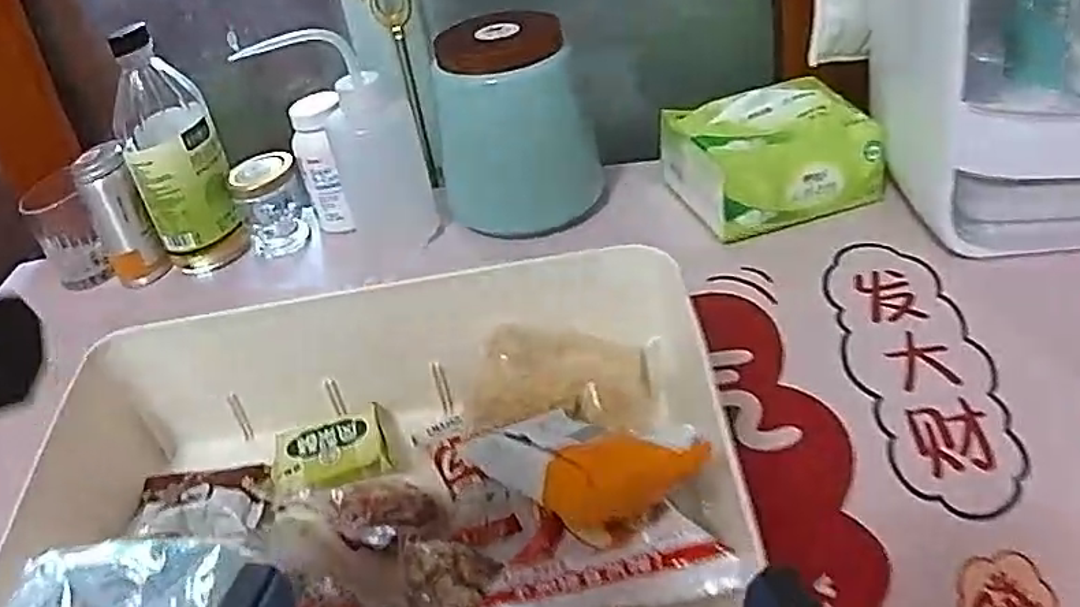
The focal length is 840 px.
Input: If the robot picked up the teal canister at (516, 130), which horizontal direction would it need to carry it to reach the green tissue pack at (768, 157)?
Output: right
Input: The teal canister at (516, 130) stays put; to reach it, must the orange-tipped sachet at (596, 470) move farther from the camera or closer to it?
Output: farther
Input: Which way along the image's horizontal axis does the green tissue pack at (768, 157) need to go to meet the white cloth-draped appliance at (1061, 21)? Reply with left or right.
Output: right
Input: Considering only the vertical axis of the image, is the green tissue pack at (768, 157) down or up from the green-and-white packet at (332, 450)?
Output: up
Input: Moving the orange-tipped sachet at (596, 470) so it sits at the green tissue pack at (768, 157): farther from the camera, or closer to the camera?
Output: farther
